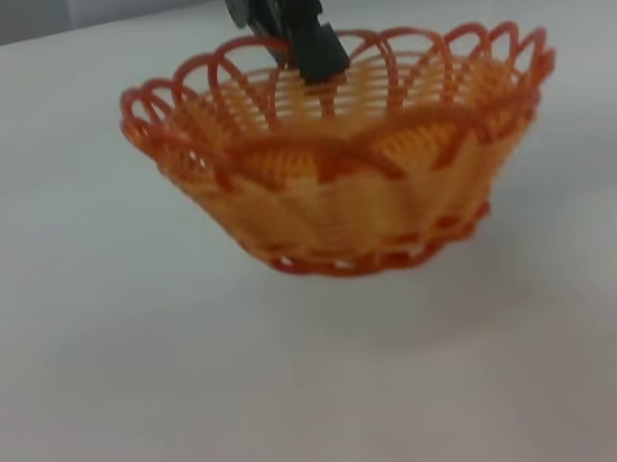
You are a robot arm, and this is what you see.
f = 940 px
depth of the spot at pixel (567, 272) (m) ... 0.388
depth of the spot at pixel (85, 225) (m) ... 0.477
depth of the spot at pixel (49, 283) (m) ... 0.431
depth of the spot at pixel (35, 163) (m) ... 0.558
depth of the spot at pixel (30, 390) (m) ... 0.361
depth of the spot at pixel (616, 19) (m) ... 0.655
